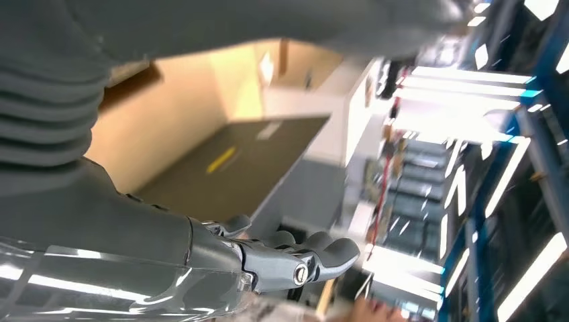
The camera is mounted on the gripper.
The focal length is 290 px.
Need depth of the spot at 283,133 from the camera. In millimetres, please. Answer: ~510 millimetres
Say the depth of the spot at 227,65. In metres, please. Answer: ~0.619 metres
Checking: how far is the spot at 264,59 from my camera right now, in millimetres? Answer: ~755 millimetres
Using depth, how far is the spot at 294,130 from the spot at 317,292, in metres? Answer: ~2.504 metres
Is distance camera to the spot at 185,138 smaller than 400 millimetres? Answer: no
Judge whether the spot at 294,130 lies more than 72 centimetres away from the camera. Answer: no
